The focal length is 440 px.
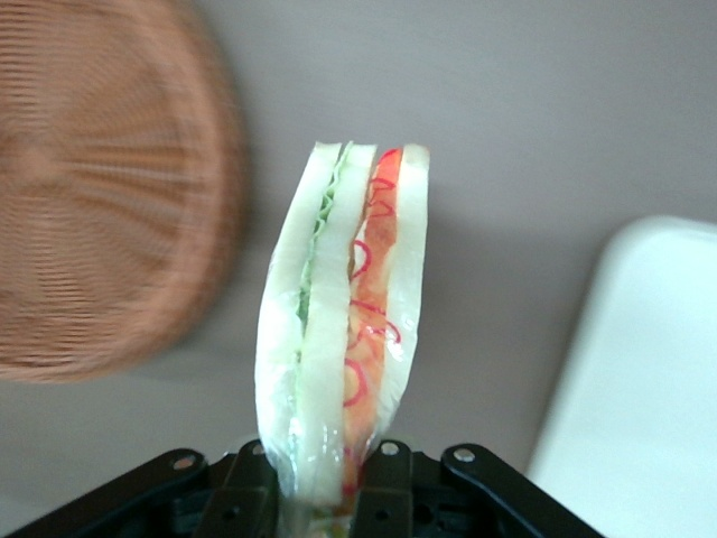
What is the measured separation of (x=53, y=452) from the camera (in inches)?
14.92

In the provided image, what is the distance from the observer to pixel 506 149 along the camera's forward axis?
27.0 centimetres

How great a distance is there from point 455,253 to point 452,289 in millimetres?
25

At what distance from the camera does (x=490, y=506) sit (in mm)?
95

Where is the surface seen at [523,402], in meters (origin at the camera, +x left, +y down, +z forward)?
(-0.118, 0.093, 0.316)

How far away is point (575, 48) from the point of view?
0.25 meters

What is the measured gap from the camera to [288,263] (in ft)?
0.42

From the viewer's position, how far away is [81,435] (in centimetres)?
37.0

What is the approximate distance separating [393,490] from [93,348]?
0.28 meters

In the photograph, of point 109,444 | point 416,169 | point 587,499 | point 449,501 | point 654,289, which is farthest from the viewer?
point 109,444

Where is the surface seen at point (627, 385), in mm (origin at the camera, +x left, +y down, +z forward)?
(-185, 77, 300)

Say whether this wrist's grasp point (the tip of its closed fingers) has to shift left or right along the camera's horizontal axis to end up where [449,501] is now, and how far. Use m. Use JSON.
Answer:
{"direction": "right", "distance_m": 0.033}

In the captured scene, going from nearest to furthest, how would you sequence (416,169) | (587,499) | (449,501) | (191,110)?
(449,501)
(416,169)
(191,110)
(587,499)

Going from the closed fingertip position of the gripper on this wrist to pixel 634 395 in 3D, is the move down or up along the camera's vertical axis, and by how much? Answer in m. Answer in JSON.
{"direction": "down", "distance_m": 0.032}

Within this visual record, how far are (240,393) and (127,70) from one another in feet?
0.78

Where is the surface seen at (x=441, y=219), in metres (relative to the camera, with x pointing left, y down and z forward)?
(-0.053, -0.037, 0.287)

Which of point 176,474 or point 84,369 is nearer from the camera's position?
point 176,474

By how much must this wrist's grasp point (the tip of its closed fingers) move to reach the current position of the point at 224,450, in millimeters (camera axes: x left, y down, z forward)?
(101, 92, 194)

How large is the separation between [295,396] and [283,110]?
21.8cm

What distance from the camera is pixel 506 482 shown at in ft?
0.33

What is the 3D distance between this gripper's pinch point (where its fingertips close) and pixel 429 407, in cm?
18.0

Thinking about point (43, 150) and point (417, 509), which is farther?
point (43, 150)

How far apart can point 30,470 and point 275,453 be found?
412 millimetres

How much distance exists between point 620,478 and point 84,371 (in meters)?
0.39

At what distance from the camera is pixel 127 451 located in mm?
369

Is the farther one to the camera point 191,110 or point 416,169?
point 191,110

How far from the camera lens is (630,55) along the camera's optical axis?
24.9 cm
